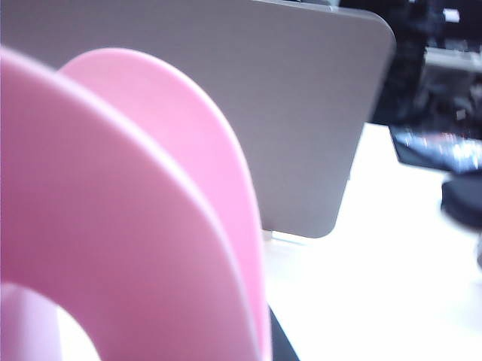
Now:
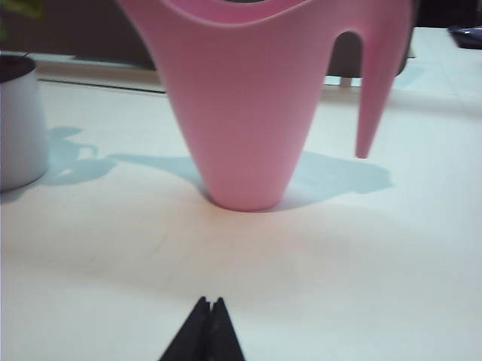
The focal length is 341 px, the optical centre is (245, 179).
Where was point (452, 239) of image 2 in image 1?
out of view
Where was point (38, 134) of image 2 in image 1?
out of view
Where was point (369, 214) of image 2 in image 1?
out of view
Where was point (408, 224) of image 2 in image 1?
out of view
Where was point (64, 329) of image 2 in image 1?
out of view
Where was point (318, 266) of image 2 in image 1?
out of view
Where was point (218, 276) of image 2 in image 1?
out of view
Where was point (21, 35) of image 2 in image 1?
out of view
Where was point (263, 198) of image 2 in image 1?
out of view
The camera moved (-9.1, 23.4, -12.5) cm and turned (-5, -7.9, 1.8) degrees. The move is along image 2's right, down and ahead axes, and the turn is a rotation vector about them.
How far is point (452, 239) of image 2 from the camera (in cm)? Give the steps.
Match in image 1: out of view, so can't triangulate
Estimated depth ≈ 32.0 cm
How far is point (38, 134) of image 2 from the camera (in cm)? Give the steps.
Match in image 1: out of view, so can't triangulate
Estimated depth ≈ 39.6 cm
